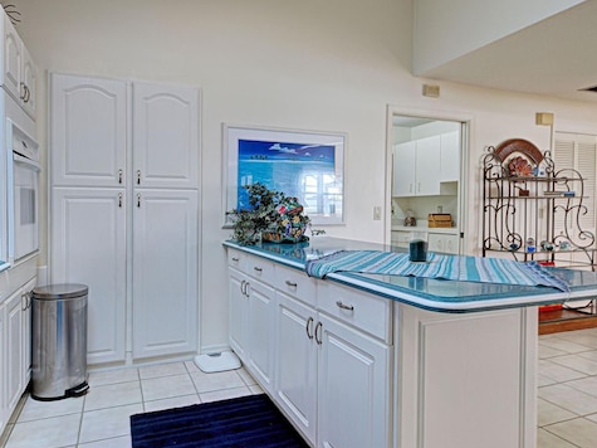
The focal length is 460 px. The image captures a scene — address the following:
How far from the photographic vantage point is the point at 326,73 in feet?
13.1

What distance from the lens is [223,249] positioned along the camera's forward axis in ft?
11.9

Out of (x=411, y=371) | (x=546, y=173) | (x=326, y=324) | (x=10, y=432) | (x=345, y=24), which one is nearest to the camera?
(x=411, y=371)

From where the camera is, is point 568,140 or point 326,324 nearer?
point 326,324

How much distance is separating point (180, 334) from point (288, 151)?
1675mm

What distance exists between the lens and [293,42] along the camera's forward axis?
3.87 meters

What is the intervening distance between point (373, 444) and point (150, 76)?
116 inches

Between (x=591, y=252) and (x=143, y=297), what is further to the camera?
(x=591, y=252)

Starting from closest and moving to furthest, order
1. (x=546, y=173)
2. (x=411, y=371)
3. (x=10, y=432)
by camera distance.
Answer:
(x=411, y=371), (x=10, y=432), (x=546, y=173)

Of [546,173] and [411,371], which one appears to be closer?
[411,371]

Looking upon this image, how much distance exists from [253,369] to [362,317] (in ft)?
4.95

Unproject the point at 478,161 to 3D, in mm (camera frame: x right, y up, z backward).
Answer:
(1827, 630, -4678)

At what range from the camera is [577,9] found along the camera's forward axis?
2.86 m

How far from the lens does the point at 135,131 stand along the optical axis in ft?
10.9

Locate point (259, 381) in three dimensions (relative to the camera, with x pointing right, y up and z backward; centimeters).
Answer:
(-23, -95, -276)

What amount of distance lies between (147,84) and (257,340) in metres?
1.98

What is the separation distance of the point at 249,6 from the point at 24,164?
6.89ft

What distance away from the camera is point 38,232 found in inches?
121

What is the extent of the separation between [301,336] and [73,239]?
1.94m

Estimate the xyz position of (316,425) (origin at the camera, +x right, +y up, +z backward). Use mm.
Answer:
(76, -863, -1954)

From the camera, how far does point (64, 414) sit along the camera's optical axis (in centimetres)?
257

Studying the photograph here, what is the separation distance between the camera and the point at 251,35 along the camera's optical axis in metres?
3.73

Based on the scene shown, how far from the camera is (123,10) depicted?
11.0 feet
